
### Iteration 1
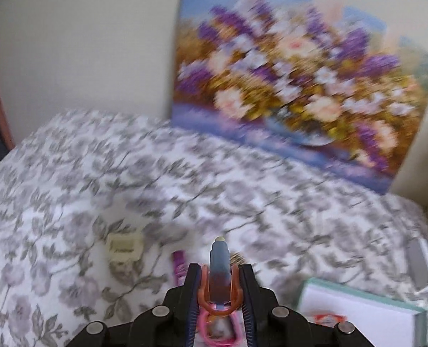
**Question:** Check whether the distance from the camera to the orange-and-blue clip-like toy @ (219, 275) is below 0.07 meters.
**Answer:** no


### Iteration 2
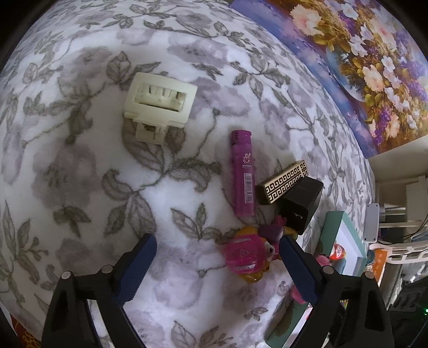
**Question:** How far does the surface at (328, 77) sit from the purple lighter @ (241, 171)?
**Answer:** 0.372 meters


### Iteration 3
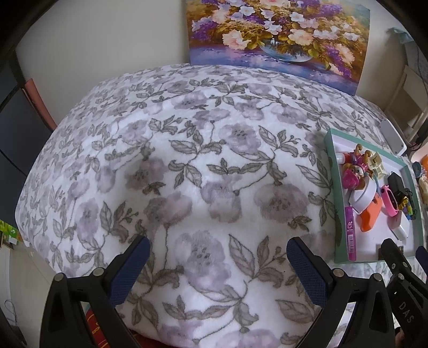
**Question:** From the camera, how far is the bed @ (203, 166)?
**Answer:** 0.243 meters

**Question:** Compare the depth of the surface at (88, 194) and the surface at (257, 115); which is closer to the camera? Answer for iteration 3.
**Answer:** the surface at (88, 194)

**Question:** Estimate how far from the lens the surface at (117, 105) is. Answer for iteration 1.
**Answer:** 0.633 meters

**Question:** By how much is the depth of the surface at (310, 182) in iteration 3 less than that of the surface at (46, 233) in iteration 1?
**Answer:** 0.081 meters

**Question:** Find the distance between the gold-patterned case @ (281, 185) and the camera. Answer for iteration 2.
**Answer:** 0.156 meters

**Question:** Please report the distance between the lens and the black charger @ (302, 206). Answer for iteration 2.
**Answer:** 0.134 meters

